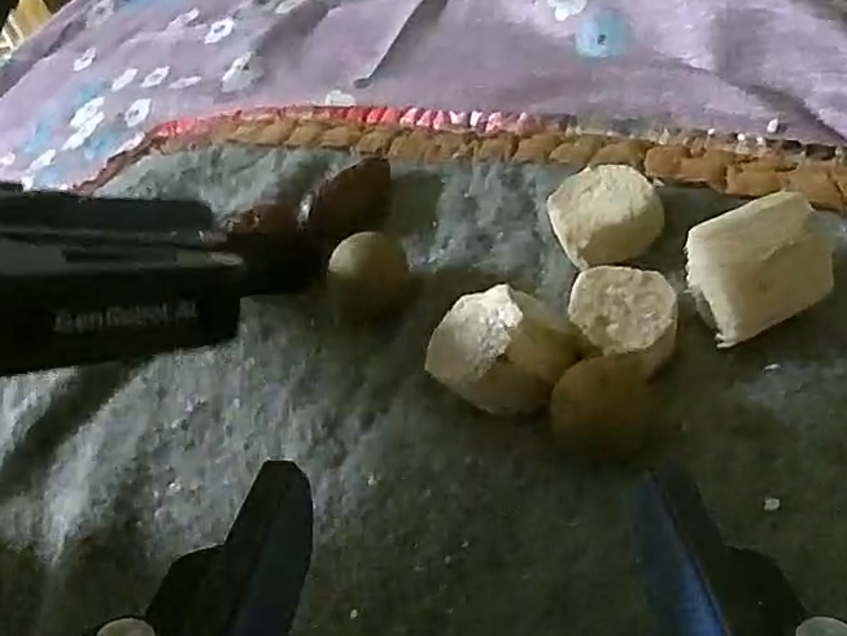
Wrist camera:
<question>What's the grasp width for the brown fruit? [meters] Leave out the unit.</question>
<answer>0.022</answer>
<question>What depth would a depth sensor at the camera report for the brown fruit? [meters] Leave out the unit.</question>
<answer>0.158</answer>
